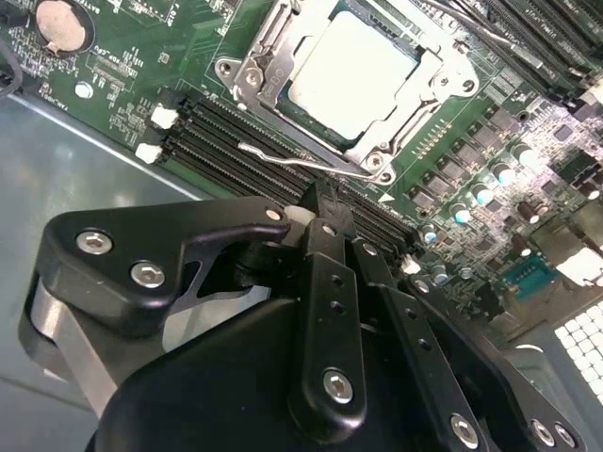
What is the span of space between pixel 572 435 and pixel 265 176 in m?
0.156

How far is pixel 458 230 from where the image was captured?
0.209 metres

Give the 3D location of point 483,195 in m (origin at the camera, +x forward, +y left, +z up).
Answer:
(0.187, -0.092, 0.015)

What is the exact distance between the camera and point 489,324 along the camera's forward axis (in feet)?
0.720

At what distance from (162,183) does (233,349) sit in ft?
0.469

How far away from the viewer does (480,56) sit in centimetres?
15.9

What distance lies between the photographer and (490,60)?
0.524ft

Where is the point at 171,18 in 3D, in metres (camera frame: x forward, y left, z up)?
(0.157, 0.055, 0.088)

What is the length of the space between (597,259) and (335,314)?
17.0cm

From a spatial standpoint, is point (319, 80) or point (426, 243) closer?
point (319, 80)

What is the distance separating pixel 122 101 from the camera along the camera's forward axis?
0.584 ft

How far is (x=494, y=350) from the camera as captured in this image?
10.1 cm

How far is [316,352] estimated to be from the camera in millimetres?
67

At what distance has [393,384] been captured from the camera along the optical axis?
0.077 m

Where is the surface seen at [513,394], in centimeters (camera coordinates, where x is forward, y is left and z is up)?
(8.5, -4.9, -3.9)

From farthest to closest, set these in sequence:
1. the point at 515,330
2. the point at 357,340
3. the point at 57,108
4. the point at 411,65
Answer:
the point at 515,330 > the point at 57,108 > the point at 411,65 > the point at 357,340

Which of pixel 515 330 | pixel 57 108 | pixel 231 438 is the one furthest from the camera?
pixel 515 330

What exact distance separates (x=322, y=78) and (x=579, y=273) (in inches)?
6.27

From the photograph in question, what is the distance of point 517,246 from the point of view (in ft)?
0.674

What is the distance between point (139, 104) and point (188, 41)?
0.040 metres

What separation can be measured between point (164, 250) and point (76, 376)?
0.028m

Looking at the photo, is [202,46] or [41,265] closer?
[41,265]
